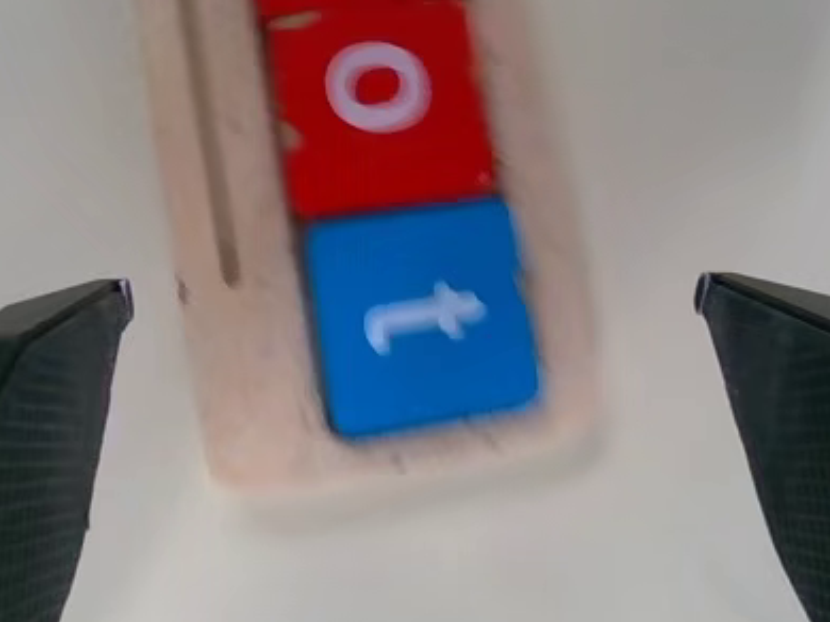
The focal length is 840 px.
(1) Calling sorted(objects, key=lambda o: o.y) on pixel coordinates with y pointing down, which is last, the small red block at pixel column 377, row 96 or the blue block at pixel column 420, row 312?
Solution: the blue block
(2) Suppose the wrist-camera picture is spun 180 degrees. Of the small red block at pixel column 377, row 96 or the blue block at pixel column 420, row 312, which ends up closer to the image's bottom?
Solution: the small red block
